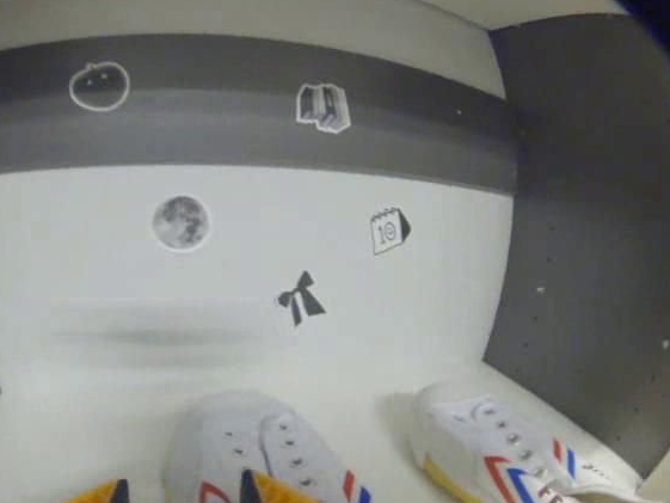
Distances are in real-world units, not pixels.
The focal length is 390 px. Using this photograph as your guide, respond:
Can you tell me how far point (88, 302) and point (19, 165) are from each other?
0.14m

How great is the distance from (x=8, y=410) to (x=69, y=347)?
9.0 cm

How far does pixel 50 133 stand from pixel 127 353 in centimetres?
21.7

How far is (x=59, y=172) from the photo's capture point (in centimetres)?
22.4

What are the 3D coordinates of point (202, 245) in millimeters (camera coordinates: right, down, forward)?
(-102, -6, 282)

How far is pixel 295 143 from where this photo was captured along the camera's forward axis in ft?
0.98

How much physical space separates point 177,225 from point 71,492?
236 mm

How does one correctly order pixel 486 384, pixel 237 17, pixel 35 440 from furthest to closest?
pixel 486 384 > pixel 237 17 > pixel 35 440

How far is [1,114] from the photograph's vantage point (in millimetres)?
192

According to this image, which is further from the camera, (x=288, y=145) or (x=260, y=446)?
(x=288, y=145)

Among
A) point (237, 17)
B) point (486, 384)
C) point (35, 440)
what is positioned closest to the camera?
point (35, 440)

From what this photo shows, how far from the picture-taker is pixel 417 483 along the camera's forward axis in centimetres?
21.8

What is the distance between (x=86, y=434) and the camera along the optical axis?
21.4 cm

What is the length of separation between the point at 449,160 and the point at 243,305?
10.12 inches

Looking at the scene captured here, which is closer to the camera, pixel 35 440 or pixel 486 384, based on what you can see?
pixel 35 440

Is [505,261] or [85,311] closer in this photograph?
[85,311]

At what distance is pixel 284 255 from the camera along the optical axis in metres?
0.31

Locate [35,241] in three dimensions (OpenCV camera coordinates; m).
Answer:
(-0.222, -0.014, 0.223)

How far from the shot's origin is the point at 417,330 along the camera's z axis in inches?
15.44

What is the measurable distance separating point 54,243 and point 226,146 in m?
0.16

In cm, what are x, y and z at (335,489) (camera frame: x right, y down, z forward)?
(1.2, 12.9, 15.7)

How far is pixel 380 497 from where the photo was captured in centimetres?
20.2

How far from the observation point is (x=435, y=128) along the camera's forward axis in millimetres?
355
